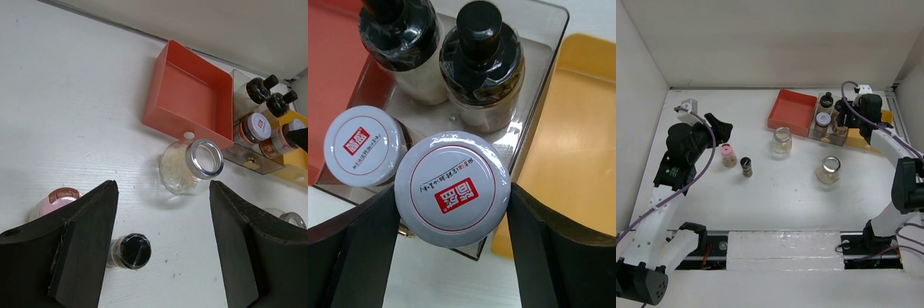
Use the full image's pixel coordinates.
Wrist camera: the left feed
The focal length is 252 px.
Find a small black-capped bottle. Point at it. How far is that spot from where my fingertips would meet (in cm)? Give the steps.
Where the fingertips would meet: at (163, 185), depth ≈ 14.9 cm
Small black-capped bottle: at (129, 250), depth ≈ 29.0 cm
Ahead = object depth - fingertip depth = 29.0 - 14.9 = 14.1 cm
Right of the fingertips ≈ -4.4 cm
Down from the fingertips ≈ 9.1 cm
Distance = √(ahead² + right² + down²) = √(14.1² + (-4.4)² + 9.1²) = 17.3 cm
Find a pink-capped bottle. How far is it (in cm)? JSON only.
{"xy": [56, 202], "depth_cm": 26.4}
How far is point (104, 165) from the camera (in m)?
0.421
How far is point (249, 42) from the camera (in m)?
0.701
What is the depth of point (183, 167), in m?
0.405
